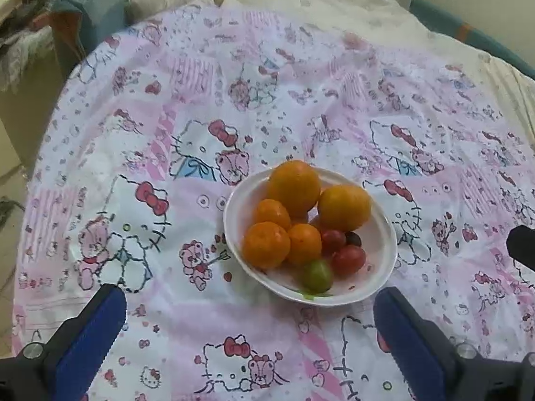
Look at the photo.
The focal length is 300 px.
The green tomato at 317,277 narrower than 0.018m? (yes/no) No
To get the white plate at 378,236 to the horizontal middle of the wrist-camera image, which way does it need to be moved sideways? Left
